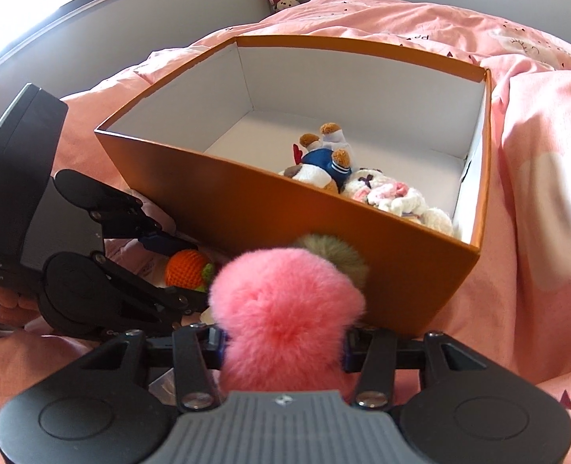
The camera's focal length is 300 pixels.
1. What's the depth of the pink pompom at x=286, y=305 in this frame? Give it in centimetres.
9.6
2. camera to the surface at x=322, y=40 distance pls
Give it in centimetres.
26.4
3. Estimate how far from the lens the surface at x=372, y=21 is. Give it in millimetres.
579
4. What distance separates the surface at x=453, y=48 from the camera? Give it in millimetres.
331
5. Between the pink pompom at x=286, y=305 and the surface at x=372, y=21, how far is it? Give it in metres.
0.762
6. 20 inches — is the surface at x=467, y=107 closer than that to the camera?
Yes.
